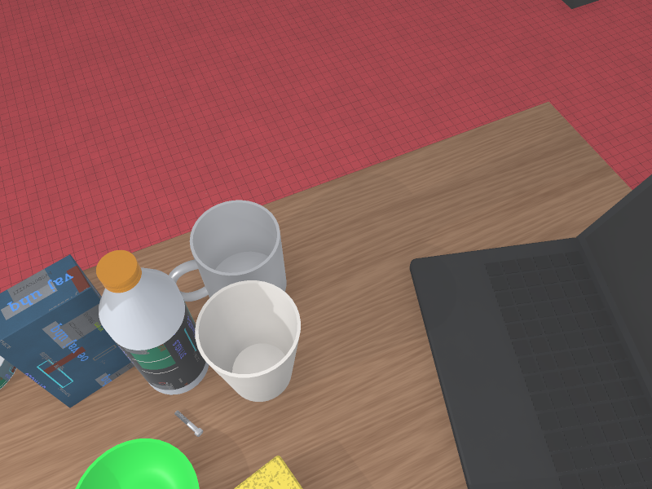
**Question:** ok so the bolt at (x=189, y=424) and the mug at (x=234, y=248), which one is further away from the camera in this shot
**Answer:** The mug.

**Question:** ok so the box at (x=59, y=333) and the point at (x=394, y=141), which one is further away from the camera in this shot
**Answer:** The point at (x=394, y=141).

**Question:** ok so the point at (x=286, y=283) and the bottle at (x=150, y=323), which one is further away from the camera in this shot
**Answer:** The point at (x=286, y=283).

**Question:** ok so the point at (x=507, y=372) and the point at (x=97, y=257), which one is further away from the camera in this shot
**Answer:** The point at (x=97, y=257).

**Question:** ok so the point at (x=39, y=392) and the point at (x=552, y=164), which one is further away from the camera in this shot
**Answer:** The point at (x=552, y=164).

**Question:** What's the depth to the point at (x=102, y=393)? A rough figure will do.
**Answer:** Approx. 0.58 m.

